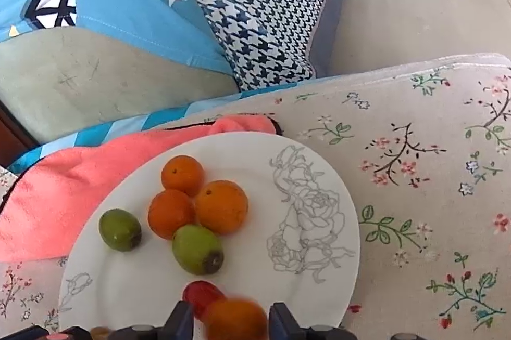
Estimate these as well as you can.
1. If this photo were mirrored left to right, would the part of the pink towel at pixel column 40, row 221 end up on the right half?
yes
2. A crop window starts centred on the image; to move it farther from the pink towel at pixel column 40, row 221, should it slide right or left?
right
